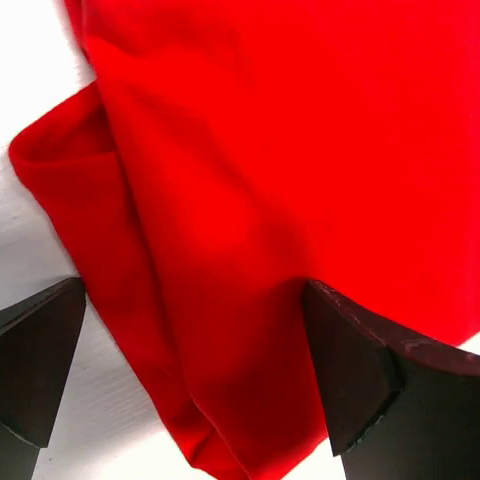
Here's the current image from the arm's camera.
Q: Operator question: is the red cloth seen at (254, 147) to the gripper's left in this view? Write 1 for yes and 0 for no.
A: 0
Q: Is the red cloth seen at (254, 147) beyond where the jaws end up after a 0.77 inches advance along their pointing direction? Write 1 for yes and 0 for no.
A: 1
